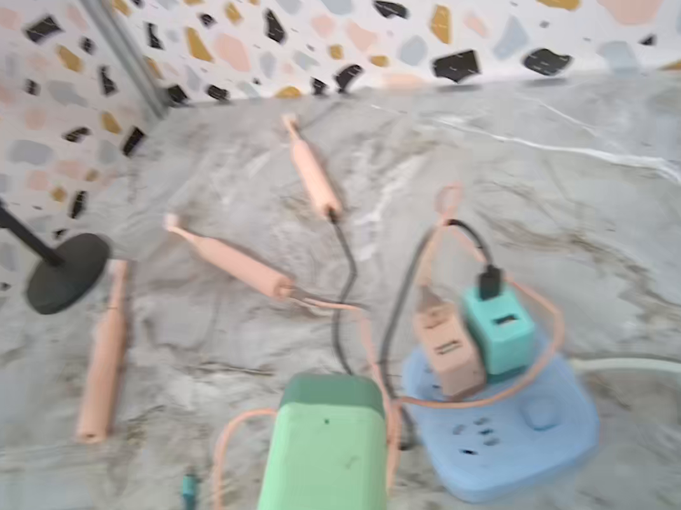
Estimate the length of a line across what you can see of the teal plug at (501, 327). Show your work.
Real span ≈ 4.5 cm
Endpoints: (490, 299), (520, 370)
Span in the image = √((520 - 490)² + (370 - 299)²) = 77 px
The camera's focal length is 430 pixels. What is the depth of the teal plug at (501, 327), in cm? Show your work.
Distance from the camera = focal length · real span / span in the image = 430 · 4.5 / 77 = 25.1 cm
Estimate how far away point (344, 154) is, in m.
0.502
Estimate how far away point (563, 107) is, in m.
0.430
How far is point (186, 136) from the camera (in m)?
0.664
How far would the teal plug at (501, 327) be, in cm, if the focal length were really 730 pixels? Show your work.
Distance from the camera = focal length · real span / span in the image = 730 · 4.5 / 77 = 42.7 cm
